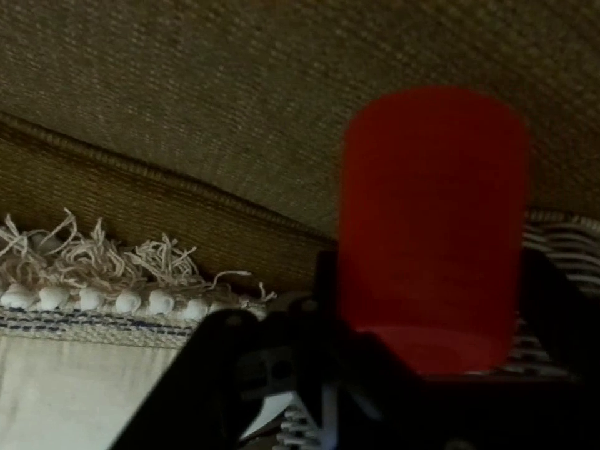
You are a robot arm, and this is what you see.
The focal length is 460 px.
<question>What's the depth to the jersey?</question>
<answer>not in the image</answer>
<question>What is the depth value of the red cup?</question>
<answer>12.9 cm</answer>
